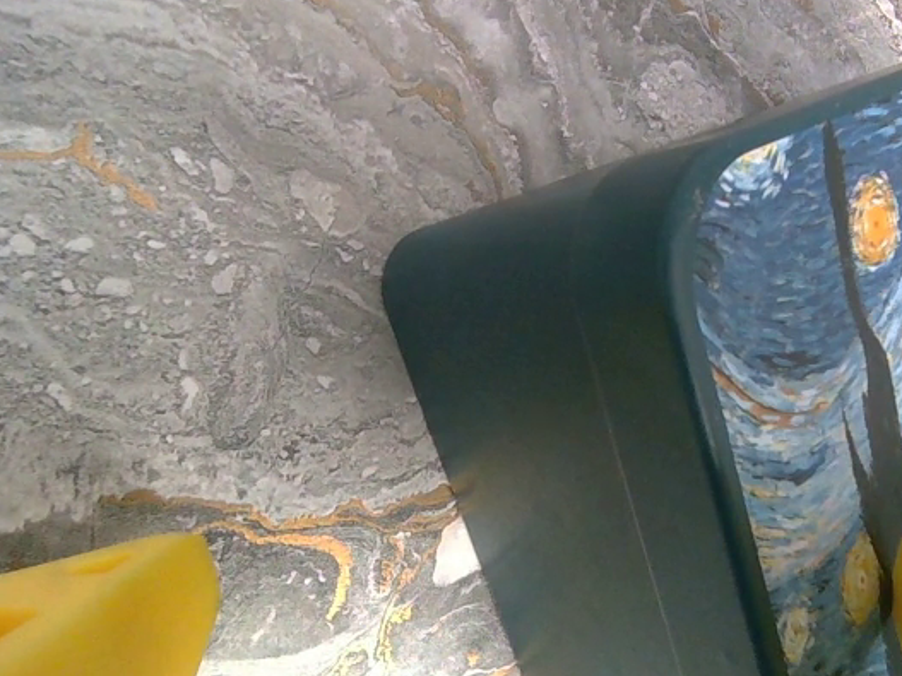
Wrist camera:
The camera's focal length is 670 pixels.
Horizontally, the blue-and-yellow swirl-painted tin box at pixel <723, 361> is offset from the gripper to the right.
